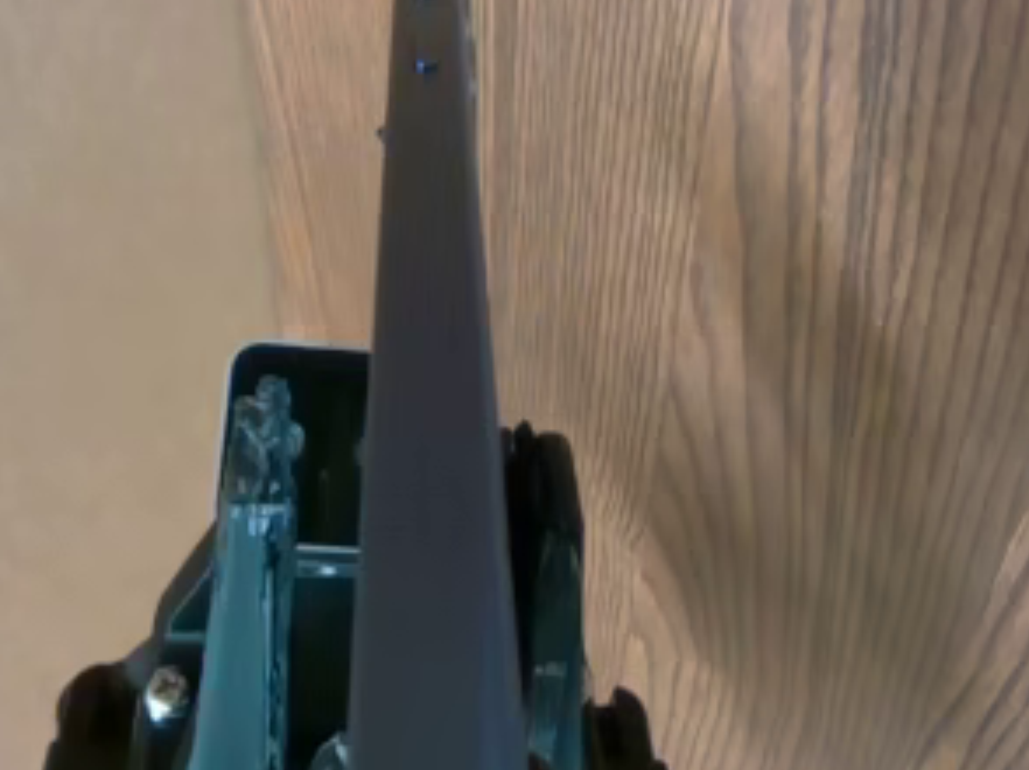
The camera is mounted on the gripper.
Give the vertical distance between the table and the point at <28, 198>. Approximately 11.2 centimeters
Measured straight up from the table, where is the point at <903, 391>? Approximately 0.0 centimeters
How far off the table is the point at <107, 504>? Approximately 11.6 centimeters
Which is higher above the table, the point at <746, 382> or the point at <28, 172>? The point at <28, 172>
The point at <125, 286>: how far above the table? Approximately 7.9 centimeters
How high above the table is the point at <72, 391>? Approximately 11.7 centimeters
